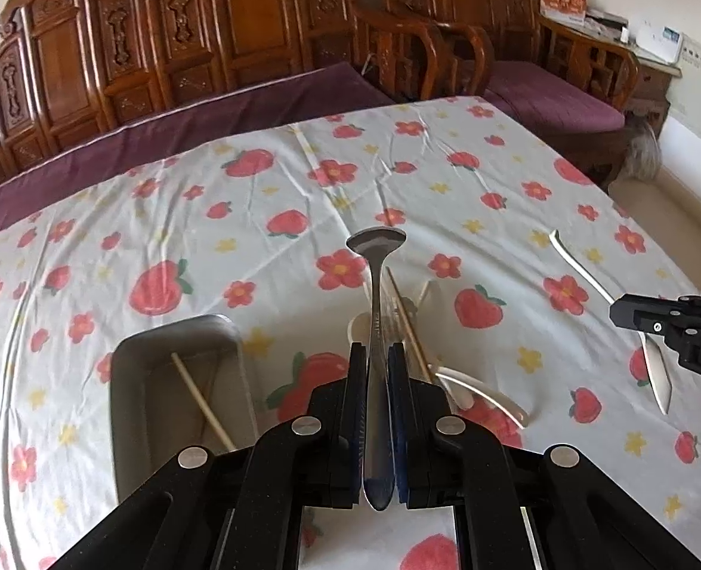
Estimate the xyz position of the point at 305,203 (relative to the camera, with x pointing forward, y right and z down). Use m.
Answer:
(0.453, -0.058, -0.101)

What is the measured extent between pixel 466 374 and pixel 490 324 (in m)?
0.067

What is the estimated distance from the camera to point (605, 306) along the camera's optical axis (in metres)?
0.329

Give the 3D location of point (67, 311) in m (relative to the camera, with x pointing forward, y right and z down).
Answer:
(0.360, -0.358, 0.039)

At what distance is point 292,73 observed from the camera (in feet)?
3.494

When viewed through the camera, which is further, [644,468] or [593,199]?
[593,199]

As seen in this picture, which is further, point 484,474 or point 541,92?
point 541,92

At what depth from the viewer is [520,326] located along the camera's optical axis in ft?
1.066

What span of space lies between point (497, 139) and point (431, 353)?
1.389 feet

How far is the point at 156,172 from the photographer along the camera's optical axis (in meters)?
0.534

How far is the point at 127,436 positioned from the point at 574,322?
424 millimetres

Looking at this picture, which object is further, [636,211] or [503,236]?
[636,211]

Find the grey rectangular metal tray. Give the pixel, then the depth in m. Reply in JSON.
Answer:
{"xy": [140, 394], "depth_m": 0.287}

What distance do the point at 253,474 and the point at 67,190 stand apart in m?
1.048

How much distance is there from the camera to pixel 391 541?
0.218 meters

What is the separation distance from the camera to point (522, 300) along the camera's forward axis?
1.127ft

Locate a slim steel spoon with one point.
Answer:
(377, 311)

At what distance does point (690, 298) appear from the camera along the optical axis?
15.9cm

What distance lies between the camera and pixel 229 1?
0.859m
